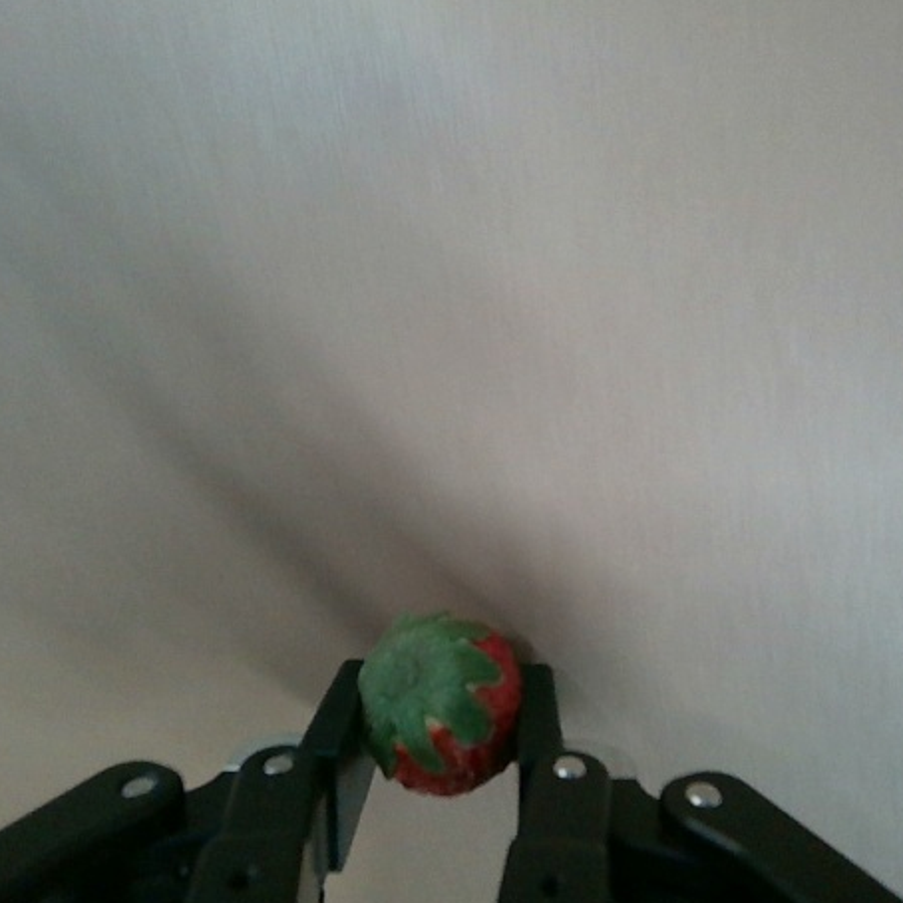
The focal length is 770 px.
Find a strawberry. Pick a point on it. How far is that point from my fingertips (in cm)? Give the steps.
Where the fingertips would meet: pixel (445, 737), depth ~ 16.4 cm
Strawberry: pixel (440, 685), depth ~ 13.4 cm
Ahead = object depth - fingertip depth = 13.4 - 16.4 = -3.0 cm
Right of the fingertips ~ 0.1 cm
Down from the fingertips ~ -2.1 cm
Total distance = sqrt(ahead**2 + right**2 + down**2) = sqrt((-3.0)**2 + 0.1**2 + (-2.1)**2) = 3.7 cm
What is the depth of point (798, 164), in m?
0.142
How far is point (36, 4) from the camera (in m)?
0.147
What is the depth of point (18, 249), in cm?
15.3
